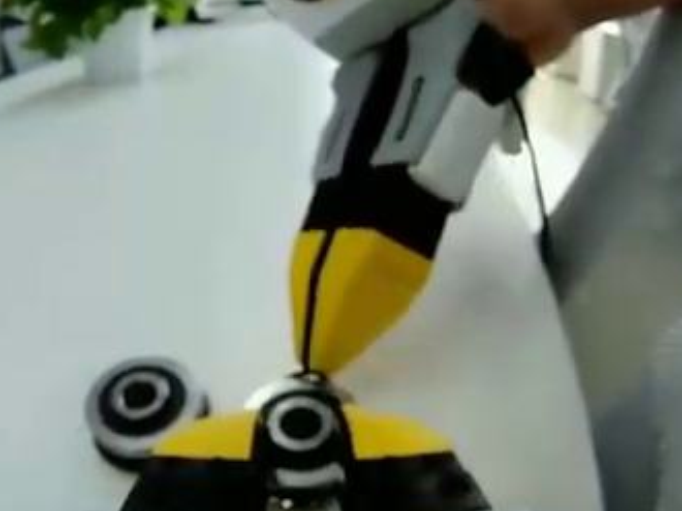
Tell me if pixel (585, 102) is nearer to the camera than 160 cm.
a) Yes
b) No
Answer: b
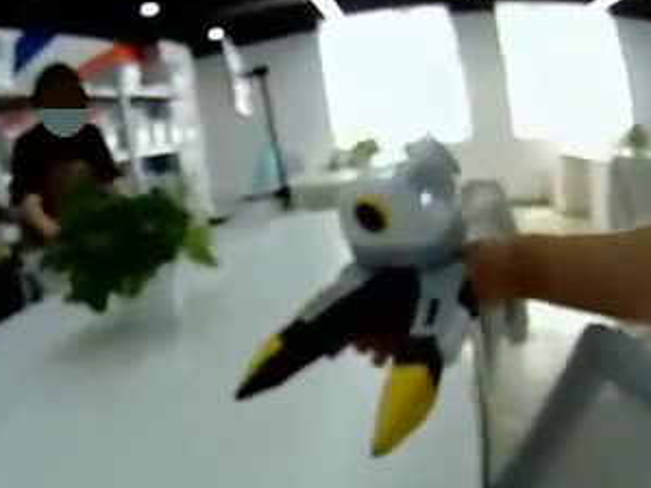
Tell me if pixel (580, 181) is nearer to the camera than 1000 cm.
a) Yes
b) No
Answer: a
